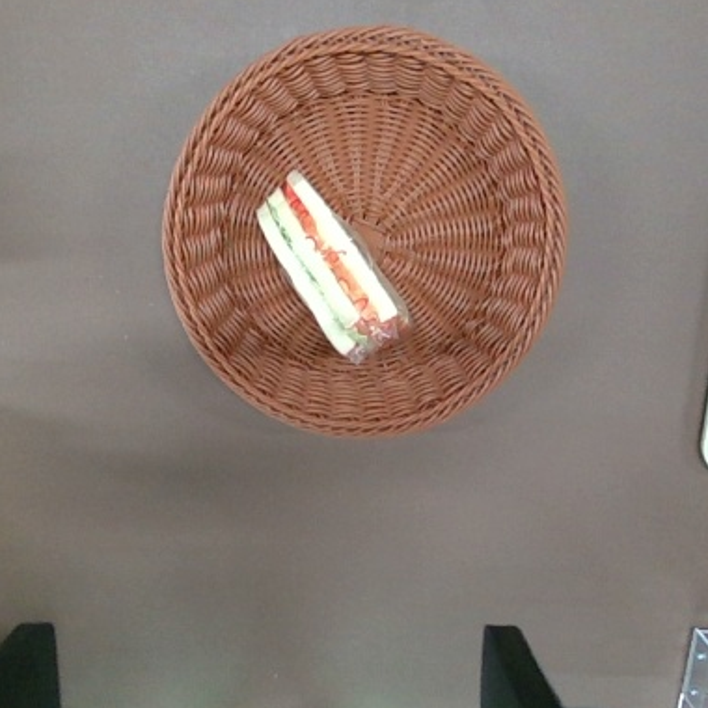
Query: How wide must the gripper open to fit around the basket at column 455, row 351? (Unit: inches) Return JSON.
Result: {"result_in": 11}
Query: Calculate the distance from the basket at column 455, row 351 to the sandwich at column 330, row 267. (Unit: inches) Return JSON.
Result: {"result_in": 6}
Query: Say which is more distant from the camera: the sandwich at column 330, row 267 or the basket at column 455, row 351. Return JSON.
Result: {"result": "basket"}
